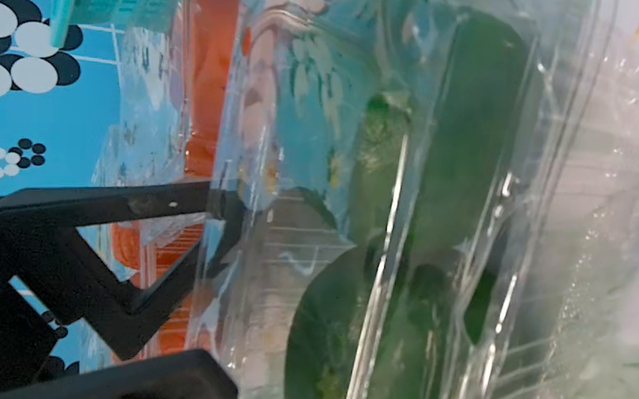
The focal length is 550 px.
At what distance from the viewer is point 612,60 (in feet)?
0.449

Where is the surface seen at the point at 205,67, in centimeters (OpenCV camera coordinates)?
(-4.5, -5.4, 26.3)

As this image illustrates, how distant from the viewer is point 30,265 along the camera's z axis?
0.231m

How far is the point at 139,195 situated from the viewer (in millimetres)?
222

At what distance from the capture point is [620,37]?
13.5 centimetres

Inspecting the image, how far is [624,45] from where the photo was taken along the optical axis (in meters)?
0.134

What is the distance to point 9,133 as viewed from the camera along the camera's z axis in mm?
826

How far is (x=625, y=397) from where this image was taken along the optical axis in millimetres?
127

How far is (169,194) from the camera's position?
22.3 cm

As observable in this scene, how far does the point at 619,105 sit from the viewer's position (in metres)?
0.134
